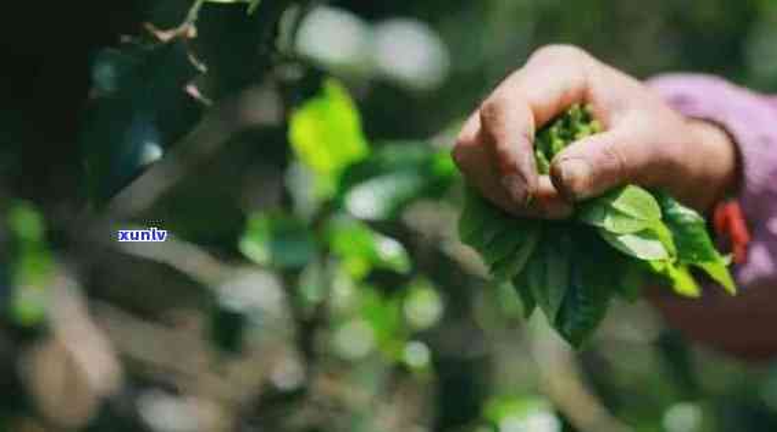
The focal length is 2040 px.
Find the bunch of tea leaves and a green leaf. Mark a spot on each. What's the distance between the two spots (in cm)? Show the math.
Bunch of tea leaves: pixel (590, 243), depth: about 90.9 cm
Green leaf: pixel (328, 135), depth: about 124.4 cm
Offset across the image: about 14.1 cm
Depth offset = 124.4 - 90.9 = 33.5 cm
Distance = sqrt(offset across the image^2 + depth offset^2) = sqrt(14.1^2 + 33.5^2) = 36.3 cm
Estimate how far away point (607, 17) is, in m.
1.651
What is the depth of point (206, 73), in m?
1.021
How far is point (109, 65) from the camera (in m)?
1.015
